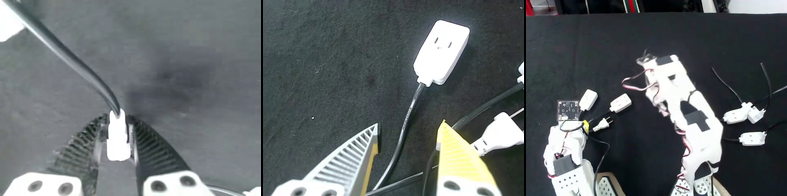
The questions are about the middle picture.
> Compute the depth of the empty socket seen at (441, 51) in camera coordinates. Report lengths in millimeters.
150 millimeters
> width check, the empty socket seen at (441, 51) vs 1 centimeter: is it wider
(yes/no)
Yes
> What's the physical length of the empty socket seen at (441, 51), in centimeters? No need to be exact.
5 centimeters
